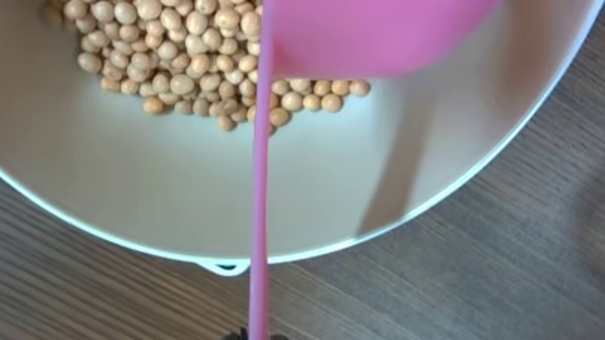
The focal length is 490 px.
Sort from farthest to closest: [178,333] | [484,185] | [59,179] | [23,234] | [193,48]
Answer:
[178,333] > [23,234] > [484,185] > [193,48] > [59,179]

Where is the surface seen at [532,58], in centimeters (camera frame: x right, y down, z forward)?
(5.1, -2.5, 11.3)

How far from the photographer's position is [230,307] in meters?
0.269

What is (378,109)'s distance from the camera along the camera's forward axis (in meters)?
0.160

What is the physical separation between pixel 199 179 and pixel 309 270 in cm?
11.7

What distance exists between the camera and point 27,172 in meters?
0.129

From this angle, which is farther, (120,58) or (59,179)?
(120,58)

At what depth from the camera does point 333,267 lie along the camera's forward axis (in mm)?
256

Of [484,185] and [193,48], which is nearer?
[193,48]

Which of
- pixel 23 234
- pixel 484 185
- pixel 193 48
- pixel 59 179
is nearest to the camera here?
pixel 59 179

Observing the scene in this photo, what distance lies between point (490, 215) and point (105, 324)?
0.222m

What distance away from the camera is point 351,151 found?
0.510 ft

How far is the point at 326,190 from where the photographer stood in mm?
146

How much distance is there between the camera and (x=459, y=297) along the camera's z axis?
10.23 inches

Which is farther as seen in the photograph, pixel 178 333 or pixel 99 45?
pixel 178 333

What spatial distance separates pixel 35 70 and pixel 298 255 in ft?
0.332

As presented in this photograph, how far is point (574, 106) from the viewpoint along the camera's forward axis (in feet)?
0.713

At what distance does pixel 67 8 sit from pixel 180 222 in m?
0.079

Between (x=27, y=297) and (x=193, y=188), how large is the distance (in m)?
0.189

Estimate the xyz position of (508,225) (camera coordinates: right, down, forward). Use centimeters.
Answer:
(9.8, 2.7, 24.1)

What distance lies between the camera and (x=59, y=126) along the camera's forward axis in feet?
0.478

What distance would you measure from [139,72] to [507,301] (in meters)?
0.214

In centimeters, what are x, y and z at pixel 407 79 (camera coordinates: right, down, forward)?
(3.2, -2.8, 15.3)
